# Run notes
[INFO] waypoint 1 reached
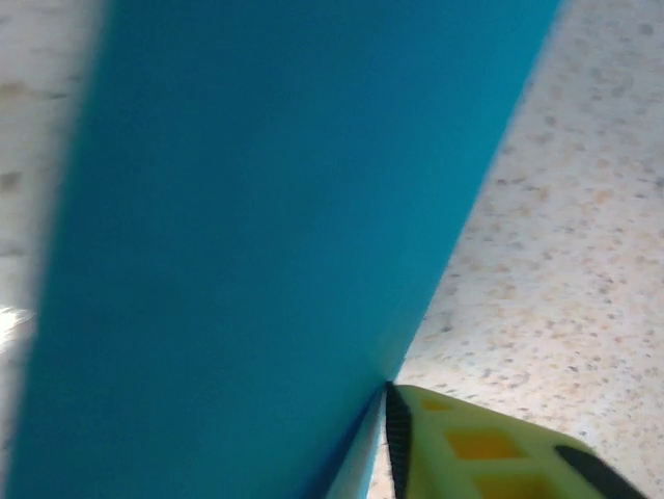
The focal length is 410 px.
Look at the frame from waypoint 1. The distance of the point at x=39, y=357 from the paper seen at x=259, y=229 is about 47 millimetres.
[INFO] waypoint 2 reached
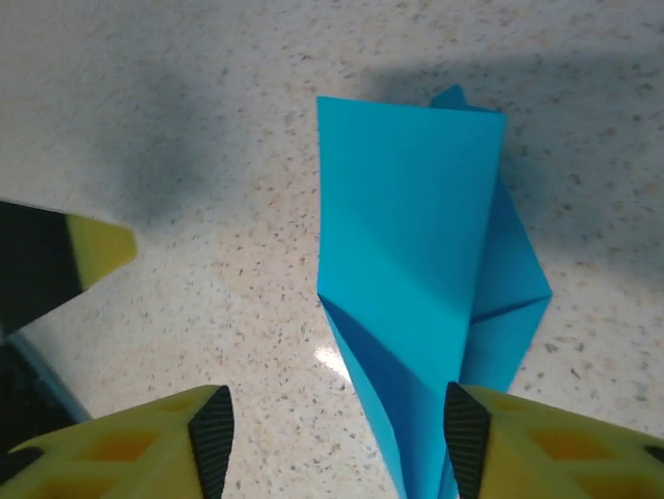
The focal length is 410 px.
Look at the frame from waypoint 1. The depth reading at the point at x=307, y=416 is 106 millimetres.
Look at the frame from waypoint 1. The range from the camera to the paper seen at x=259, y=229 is 83 millimetres.
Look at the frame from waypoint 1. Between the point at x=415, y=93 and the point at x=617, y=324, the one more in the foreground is the point at x=415, y=93.
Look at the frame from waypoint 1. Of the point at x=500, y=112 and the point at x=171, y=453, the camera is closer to the point at x=171, y=453.
